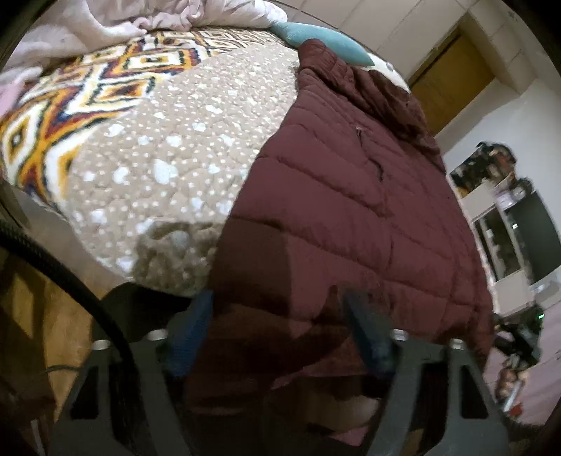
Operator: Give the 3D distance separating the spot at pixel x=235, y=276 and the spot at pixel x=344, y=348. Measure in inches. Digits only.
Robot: 3.1
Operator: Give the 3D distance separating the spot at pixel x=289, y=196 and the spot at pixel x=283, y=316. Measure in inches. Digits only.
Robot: 2.9
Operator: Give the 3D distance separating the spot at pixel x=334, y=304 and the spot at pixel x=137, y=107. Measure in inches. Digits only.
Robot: 8.5
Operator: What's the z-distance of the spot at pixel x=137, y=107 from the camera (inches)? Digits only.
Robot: 5.2
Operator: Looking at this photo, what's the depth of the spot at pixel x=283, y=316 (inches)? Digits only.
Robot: 4.3
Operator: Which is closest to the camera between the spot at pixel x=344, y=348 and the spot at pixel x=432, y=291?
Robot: spot at pixel x=344, y=348
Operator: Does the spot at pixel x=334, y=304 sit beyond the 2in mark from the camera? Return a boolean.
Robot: true
